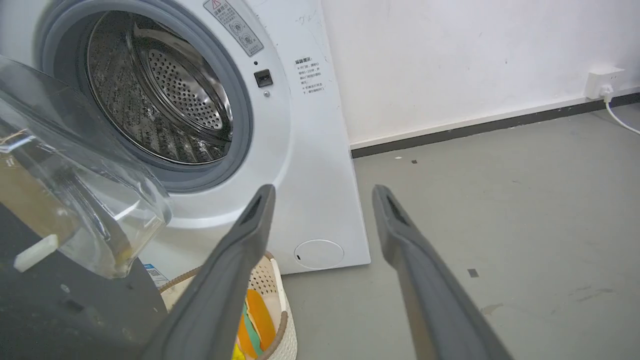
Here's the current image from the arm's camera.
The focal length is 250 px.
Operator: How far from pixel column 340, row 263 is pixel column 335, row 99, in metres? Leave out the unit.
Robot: 0.394
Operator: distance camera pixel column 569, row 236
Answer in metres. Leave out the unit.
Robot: 0.532
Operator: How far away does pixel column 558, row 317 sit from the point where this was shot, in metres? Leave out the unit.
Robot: 0.421
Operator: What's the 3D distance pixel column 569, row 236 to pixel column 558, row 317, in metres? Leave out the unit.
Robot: 0.213
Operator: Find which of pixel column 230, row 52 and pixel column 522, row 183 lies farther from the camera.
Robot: pixel column 522, row 183
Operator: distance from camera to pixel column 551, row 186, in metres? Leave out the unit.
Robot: 0.655
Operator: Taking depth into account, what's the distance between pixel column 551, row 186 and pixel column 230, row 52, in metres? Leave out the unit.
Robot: 0.858
